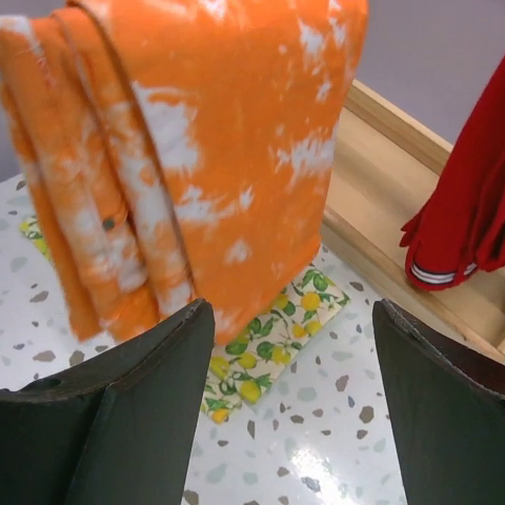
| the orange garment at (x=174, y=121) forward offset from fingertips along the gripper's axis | 11.6 centimetres |
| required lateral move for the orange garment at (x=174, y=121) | Left |
